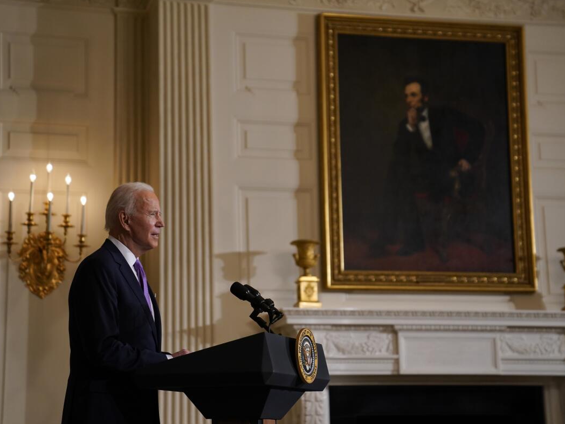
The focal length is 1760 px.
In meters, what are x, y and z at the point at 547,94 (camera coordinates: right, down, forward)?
(2.08, -0.92, 13.83)

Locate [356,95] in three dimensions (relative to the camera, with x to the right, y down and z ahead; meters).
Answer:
(0.55, -0.86, 13.10)

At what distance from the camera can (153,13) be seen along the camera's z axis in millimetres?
12819

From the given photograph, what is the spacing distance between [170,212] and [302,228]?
109 centimetres

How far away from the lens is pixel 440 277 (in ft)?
41.7

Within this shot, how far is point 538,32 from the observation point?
1402 centimetres

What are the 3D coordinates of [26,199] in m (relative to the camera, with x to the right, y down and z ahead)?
(-1.75, -0.08, 12.06)

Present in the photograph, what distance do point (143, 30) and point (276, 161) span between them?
56.3 inches

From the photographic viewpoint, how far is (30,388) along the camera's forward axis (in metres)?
11.6

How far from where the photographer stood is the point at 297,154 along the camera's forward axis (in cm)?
1278

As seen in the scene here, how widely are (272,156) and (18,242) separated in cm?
198

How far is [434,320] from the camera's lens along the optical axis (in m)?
11.9

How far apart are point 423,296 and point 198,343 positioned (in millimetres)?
1872

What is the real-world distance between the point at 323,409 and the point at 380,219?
1879mm

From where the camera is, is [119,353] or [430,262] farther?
[430,262]

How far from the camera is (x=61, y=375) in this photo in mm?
11664

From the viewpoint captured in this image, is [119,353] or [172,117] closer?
[119,353]

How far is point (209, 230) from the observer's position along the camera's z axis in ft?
39.7

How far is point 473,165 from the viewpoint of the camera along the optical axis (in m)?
13.3

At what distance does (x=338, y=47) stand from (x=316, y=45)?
17 cm
